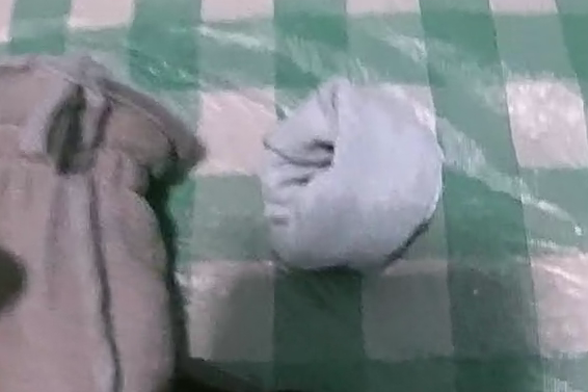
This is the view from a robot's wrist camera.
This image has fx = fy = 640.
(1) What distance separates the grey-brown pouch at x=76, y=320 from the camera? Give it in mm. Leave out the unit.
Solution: 182
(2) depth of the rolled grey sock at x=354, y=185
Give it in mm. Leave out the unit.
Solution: 189
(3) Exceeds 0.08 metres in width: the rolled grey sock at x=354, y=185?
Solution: Nope
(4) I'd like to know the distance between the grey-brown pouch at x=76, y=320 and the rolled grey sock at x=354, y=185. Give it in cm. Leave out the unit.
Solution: 9.2
